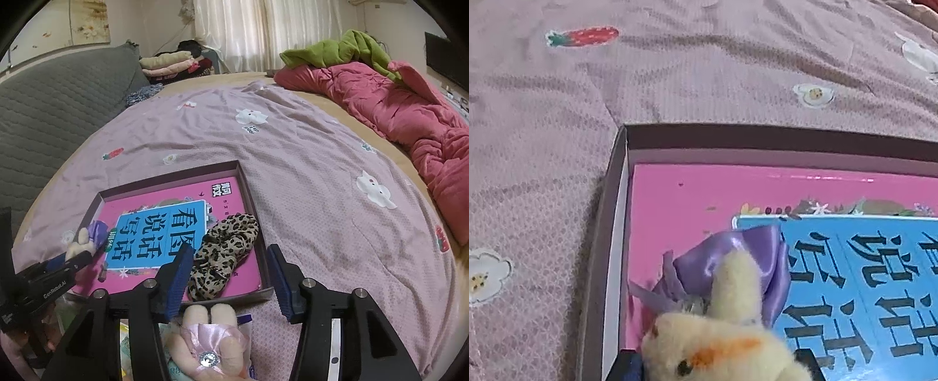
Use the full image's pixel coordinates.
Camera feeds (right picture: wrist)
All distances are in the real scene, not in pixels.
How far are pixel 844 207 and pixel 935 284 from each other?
0.074 meters

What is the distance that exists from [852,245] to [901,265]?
3.1cm

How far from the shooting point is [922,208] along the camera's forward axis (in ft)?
0.799

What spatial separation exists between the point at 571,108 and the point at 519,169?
2.88 inches

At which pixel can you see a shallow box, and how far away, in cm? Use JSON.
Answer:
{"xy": [806, 137], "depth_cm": 25.3}

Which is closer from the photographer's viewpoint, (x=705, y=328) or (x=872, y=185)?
(x=705, y=328)

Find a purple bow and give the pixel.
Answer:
(710,267)

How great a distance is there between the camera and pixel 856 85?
351 millimetres

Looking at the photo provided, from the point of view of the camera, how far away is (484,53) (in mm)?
349

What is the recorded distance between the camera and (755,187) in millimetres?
241

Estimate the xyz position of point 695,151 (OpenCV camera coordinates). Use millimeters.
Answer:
(-5, -25, 249)

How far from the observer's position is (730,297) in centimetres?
11.8

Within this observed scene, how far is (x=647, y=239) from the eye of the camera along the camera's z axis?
7.94 inches

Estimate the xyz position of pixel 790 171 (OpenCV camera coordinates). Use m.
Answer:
(0.057, -0.013, 0.256)

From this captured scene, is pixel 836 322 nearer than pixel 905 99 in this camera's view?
Yes

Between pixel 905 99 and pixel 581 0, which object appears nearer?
pixel 905 99

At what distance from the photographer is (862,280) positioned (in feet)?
0.623

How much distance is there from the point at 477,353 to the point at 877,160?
0.273 m

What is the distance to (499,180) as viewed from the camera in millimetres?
220
